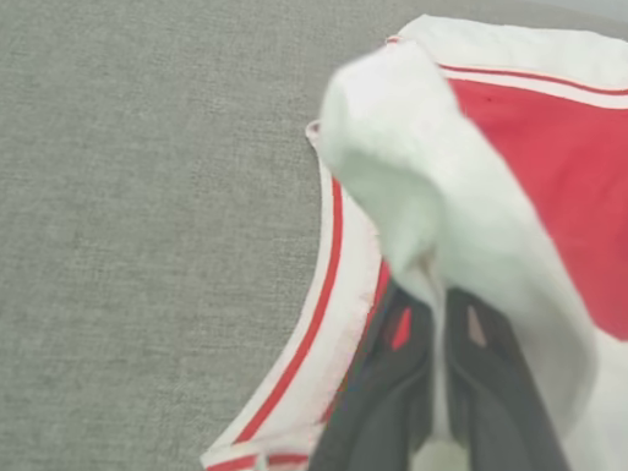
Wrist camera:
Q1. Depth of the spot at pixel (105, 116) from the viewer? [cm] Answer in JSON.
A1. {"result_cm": 27.3}

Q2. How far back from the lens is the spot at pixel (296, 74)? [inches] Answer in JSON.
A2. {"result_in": 12.0}

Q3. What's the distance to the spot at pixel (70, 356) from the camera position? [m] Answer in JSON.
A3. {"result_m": 0.203}

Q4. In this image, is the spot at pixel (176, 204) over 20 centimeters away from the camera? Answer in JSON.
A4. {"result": true}

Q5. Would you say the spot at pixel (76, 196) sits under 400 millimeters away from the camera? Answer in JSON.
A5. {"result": true}

